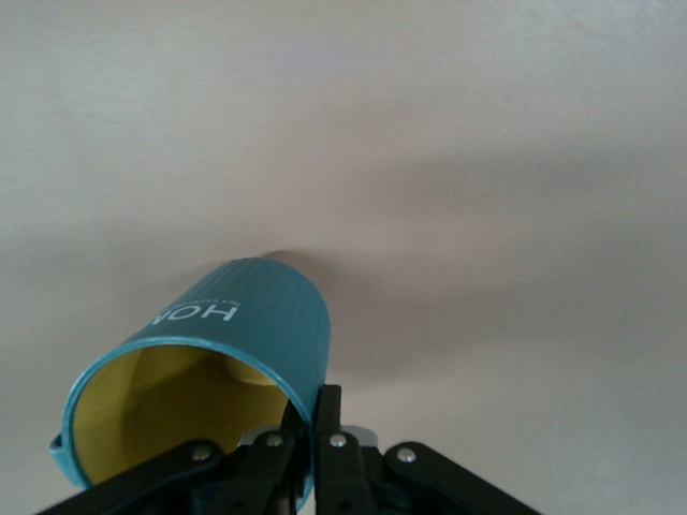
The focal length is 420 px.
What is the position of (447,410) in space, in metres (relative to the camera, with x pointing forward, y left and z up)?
(0.266, -0.065, -0.097)

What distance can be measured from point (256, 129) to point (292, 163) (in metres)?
0.025

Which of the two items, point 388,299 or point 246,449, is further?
point 388,299

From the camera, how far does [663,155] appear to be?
0.219 m

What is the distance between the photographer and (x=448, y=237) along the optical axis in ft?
0.758

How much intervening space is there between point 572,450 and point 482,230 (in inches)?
6.74

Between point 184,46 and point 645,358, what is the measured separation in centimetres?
31.8

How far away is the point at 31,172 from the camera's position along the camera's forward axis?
0.217 m

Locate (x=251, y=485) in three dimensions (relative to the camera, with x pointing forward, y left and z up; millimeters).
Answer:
(92, 21, -50)

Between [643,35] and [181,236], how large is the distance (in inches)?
10.09

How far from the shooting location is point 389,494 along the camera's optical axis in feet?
0.350

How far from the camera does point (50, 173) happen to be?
0.217 metres

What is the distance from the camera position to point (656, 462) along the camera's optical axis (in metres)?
0.282

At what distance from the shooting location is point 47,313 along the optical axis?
0.795 feet

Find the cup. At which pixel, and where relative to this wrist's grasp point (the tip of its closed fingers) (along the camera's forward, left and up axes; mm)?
(205,371), offset (52, 63, 1)

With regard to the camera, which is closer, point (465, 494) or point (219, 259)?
point (465, 494)

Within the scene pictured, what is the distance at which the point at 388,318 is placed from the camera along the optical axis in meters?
0.246

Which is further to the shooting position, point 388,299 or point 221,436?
point 388,299
